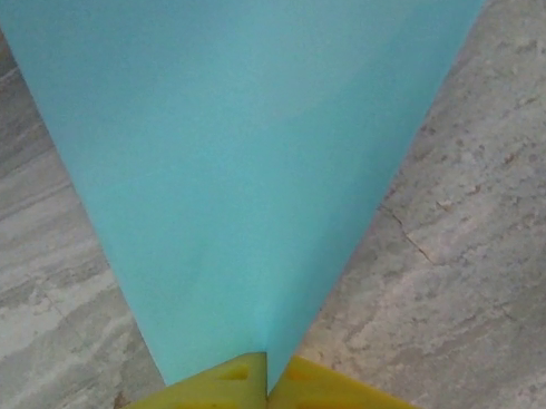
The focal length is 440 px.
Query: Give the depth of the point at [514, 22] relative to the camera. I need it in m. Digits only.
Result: 0.101
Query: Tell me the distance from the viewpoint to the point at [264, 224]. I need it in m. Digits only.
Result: 0.093
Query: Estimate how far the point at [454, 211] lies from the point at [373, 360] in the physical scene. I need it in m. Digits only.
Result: 0.039
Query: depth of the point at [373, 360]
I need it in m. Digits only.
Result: 0.100
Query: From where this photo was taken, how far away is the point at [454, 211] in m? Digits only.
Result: 0.101
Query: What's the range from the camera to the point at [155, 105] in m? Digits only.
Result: 0.088
